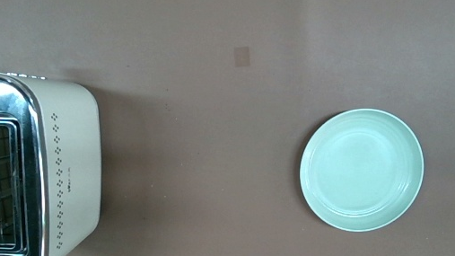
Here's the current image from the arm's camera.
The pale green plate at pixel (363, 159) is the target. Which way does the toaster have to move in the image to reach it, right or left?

right

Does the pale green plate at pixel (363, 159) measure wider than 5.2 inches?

yep

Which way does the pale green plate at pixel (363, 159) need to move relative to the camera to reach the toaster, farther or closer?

closer

